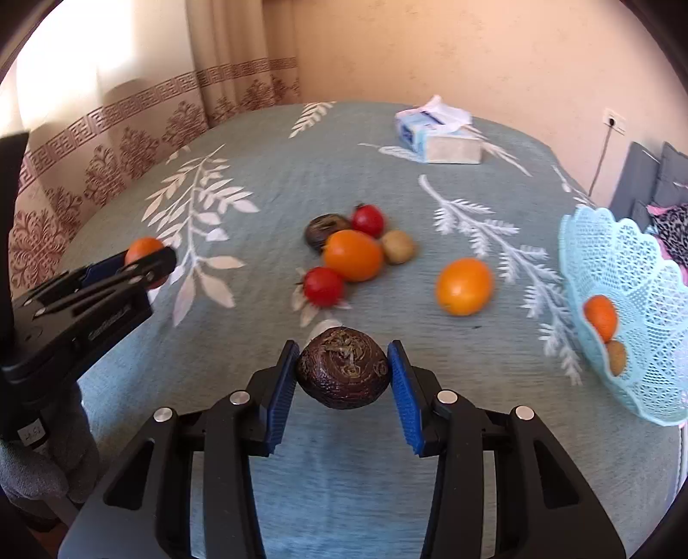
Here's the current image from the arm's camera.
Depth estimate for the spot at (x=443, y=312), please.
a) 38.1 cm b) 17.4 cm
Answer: b
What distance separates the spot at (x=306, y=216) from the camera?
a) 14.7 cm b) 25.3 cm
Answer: b
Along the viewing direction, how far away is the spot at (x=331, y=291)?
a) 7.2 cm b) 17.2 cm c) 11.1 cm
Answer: b
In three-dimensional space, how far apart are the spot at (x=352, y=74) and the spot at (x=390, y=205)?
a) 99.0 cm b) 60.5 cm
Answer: a
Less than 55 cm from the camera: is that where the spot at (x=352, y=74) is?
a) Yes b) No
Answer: b
